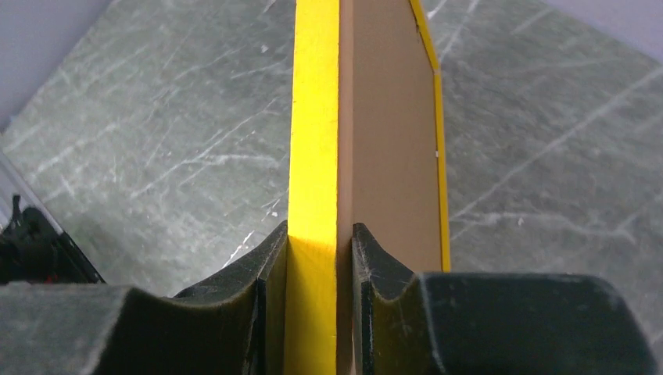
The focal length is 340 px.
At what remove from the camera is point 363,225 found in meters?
0.132

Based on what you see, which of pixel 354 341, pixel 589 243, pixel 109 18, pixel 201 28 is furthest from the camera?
pixel 109 18

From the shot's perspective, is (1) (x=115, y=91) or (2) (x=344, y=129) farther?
(1) (x=115, y=91)

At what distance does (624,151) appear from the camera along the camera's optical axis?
0.395 metres

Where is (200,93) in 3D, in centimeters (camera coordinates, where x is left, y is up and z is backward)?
(21.9, 14.8, -53.9)

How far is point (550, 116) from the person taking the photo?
420mm

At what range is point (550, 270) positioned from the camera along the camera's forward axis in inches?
15.37

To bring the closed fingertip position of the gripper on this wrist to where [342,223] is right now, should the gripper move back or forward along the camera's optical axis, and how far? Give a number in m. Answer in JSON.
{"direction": "back", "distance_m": 0.026}

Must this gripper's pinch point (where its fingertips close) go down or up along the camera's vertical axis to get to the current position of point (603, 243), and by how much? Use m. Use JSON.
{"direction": "down", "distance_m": 0.047}

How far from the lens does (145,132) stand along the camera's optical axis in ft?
1.798

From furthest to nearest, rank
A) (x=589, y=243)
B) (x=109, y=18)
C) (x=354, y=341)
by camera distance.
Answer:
1. (x=109, y=18)
2. (x=589, y=243)
3. (x=354, y=341)

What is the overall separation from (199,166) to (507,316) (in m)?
0.535

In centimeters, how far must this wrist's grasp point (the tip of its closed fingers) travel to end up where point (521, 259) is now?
34.2

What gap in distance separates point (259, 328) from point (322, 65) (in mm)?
101

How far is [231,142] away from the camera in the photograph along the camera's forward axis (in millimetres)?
510

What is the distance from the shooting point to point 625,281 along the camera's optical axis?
0.372 m

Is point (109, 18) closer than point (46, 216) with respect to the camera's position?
No

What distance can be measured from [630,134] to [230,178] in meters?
0.518

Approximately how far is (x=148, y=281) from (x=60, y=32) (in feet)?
1.571

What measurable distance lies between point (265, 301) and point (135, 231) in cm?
53.3

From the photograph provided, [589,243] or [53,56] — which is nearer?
[589,243]

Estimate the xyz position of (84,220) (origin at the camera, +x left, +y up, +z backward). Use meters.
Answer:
(0.410, -0.056, -0.544)

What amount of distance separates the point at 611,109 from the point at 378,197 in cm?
40.2

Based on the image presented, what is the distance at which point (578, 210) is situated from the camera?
1.295 ft

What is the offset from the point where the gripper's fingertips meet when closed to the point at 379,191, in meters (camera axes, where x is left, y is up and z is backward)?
(-0.027, 0.016, -0.024)

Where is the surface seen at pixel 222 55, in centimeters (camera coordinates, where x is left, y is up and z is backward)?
(18.5, 21.0, -54.3)

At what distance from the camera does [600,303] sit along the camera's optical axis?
0.032 metres
